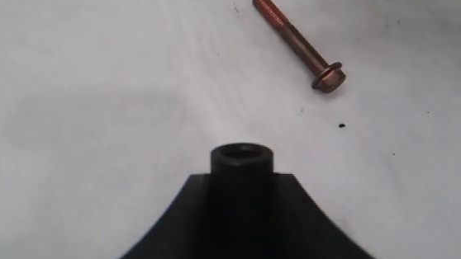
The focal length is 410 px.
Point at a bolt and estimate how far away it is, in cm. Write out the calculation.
Location: (297, 42)
Endpoints: (258, 12), (338, 86)
Span in the image = √((338 - 258)² + (86 - 12)²) = 109 px
True span ≈ 6.4 cm
Distance from the camera = focal length × true span / span in the image = 410 × 6.4 / 109 = 24.1 cm
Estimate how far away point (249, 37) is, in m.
0.23
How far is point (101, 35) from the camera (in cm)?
21.0
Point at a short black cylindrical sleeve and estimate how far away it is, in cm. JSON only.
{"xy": [242, 218], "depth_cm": 10.4}
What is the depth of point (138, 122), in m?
0.19
